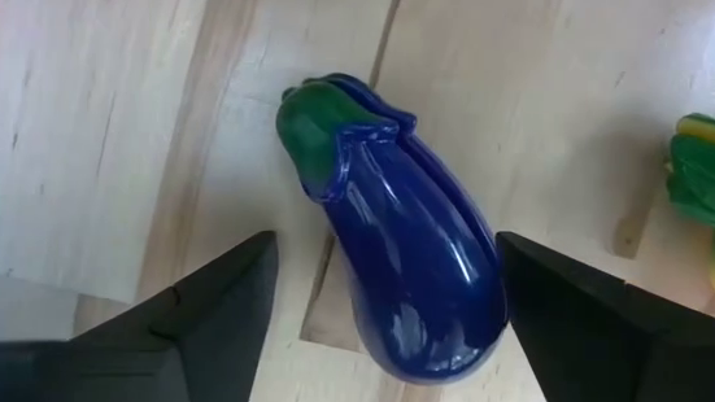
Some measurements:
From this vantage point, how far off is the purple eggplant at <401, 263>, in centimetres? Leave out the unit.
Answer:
8.7
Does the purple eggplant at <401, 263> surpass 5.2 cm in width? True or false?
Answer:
false
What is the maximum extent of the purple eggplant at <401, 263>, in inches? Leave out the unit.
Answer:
2.9
